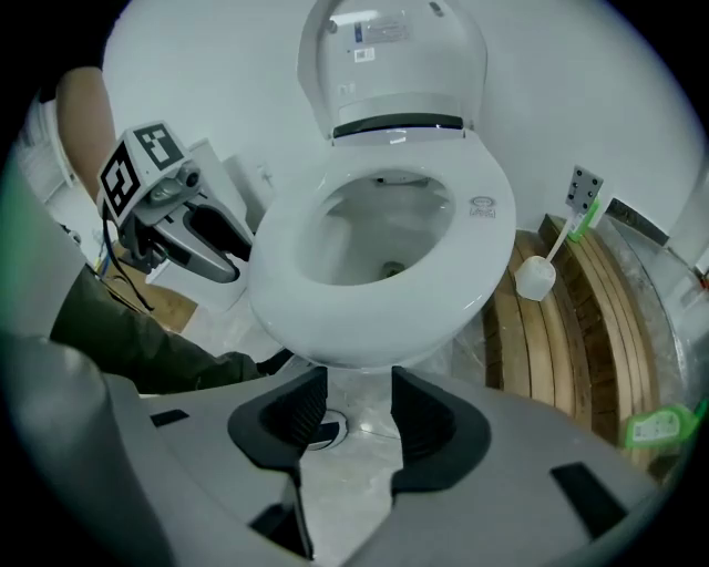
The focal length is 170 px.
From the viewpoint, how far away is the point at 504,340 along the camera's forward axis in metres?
0.37

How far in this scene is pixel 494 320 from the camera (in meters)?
0.42

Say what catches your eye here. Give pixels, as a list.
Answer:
- lid (394,55)

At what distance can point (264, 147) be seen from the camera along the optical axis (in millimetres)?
571

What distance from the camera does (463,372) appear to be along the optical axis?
437 millimetres

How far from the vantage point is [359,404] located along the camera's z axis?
0.47 metres

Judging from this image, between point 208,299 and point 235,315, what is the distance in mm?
178

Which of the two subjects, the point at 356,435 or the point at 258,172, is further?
the point at 258,172

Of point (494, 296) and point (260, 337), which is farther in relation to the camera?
point (260, 337)

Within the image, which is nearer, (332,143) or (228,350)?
(332,143)

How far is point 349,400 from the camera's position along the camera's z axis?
0.49 metres

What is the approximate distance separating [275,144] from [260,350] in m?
0.89

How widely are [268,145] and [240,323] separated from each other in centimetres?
84.8

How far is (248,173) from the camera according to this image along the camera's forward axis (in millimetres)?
693

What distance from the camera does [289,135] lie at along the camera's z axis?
51.6cm

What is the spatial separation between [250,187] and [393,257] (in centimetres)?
89.2

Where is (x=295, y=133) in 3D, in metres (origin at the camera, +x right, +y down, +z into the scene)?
(-0.252, -0.603, 0.508)

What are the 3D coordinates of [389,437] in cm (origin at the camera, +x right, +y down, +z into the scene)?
(9.3, 46.2, 39.5)
